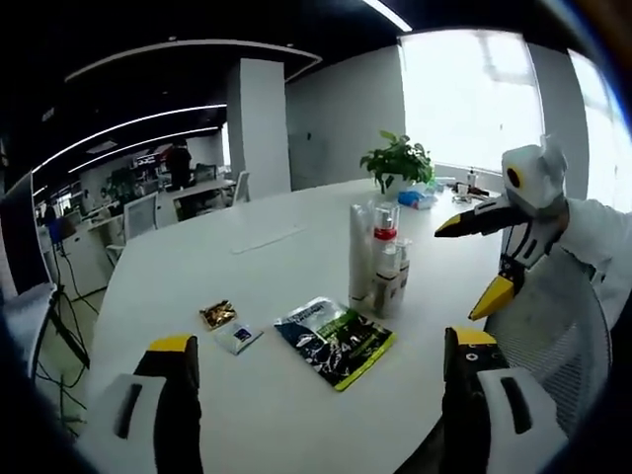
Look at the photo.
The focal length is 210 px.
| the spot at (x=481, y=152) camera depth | 5.3 ft. |
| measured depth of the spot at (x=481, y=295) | 1.0 ft. |
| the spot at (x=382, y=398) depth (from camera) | 0.6 ft. |
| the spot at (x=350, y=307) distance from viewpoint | 1.1 ft. |
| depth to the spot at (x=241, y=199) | 6.7 ft. |
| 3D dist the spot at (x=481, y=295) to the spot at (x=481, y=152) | 7.2 ft. |
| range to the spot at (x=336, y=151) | 10.1 ft. |
